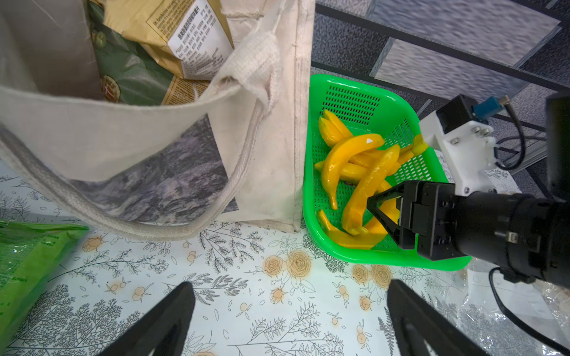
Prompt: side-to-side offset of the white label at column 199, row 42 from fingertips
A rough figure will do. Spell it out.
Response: Left by eight centimetres.

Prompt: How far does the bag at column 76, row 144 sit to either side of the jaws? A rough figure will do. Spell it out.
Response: Left by nine centimetres.

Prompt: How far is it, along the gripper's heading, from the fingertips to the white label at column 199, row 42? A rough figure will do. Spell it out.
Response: Sixteen centimetres.

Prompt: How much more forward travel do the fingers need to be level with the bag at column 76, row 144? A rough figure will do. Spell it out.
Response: Two centimetres.

